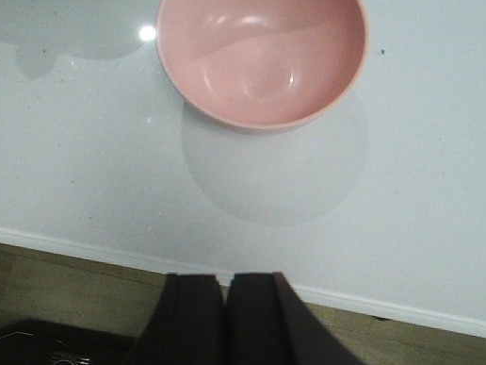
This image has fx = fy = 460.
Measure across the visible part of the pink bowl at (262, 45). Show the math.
Physical span ≈ 12.7 cm
Opposite edges: (158, 48), (364, 48)
Span in pixels = 364 - 158 = 206 px
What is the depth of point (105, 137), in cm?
33.0
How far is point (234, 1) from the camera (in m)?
0.327
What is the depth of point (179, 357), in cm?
7.9
